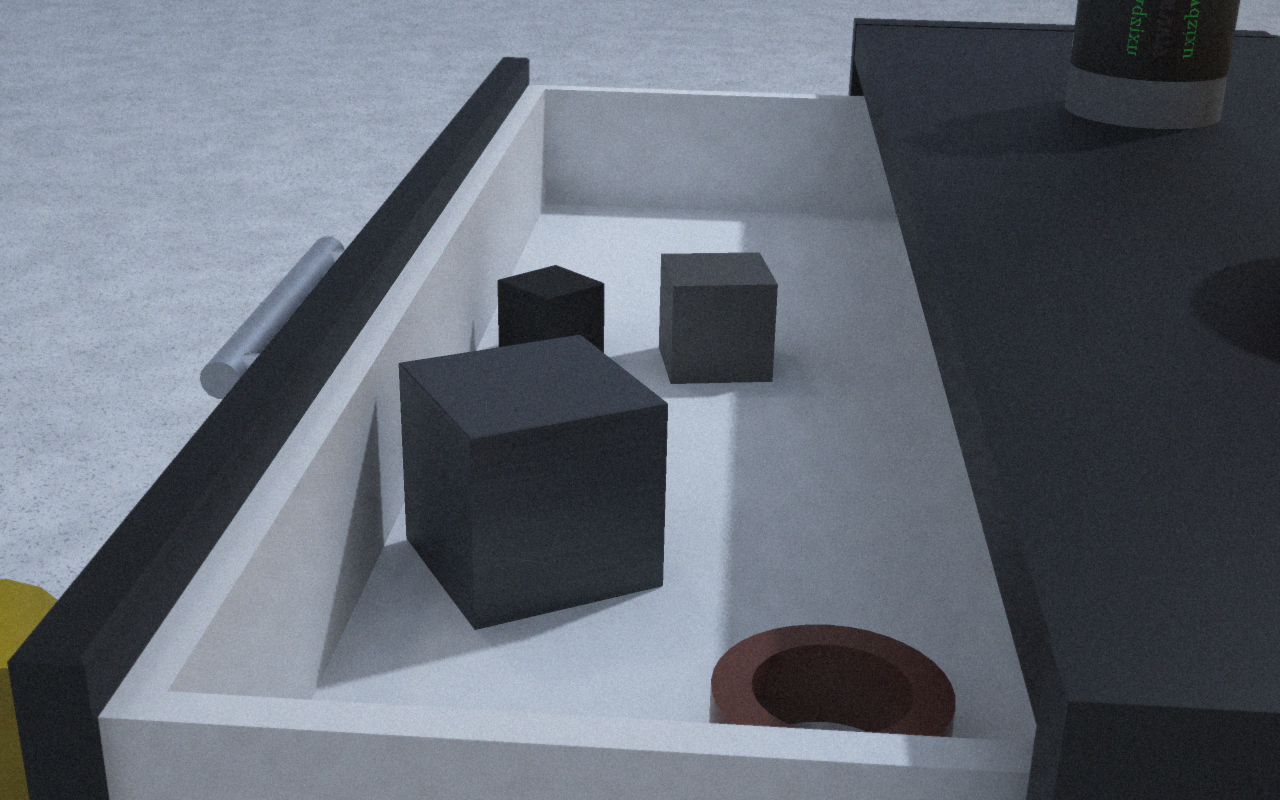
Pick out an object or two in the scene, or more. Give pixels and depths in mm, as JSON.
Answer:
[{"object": "block", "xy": [550, 307], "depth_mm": 503}]

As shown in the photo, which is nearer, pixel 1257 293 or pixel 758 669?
pixel 758 669

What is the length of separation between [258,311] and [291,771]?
0.23m

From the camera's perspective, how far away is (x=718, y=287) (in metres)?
0.49

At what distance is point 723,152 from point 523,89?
3.54 inches

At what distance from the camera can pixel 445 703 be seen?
33.5 cm

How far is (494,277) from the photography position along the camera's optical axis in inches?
21.97

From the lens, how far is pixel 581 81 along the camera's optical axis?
263.1cm

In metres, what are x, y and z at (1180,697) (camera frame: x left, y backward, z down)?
(-0.069, -0.200, 0.038)

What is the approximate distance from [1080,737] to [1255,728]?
2.2 centimetres

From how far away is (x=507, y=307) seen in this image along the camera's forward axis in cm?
51.7

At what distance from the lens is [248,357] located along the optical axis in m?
0.42

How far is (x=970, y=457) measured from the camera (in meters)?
0.29

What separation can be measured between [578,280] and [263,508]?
0.23 meters

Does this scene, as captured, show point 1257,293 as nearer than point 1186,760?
No

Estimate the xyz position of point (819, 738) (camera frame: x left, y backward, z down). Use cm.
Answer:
(-2.7, -24.0, 5.2)

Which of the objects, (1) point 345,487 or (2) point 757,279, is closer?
(1) point 345,487

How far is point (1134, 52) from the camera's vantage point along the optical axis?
0.49 meters
